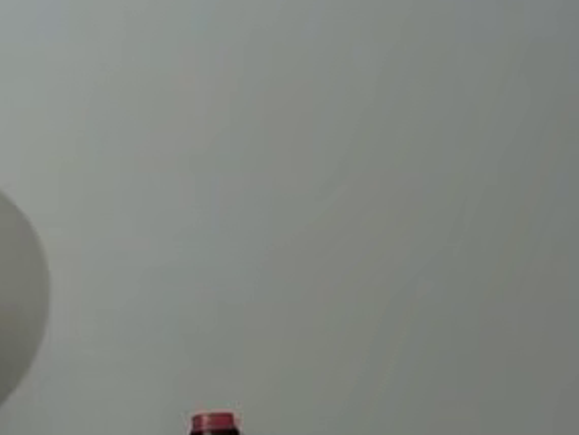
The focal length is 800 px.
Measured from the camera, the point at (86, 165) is 264 mm away.
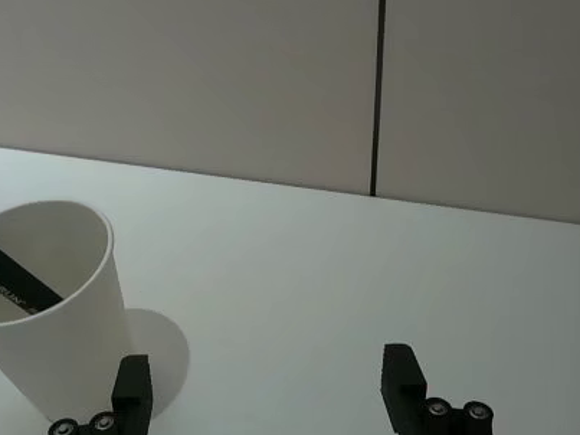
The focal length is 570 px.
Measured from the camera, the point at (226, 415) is 342 mm away.
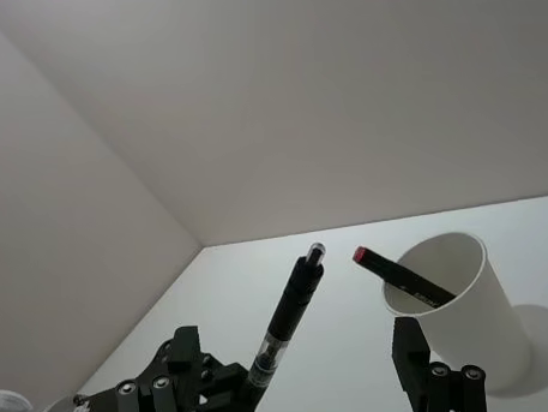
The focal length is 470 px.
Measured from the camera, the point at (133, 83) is 801 mm away.
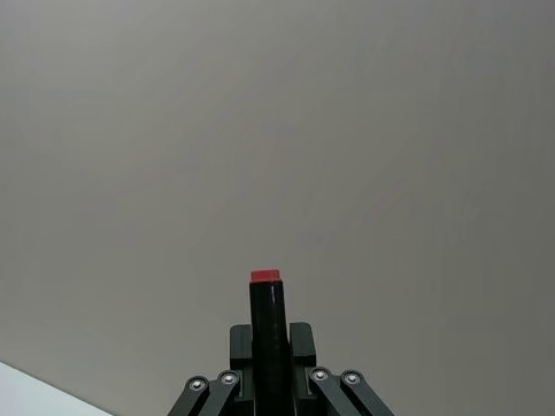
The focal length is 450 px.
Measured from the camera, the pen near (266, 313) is 155 mm away.
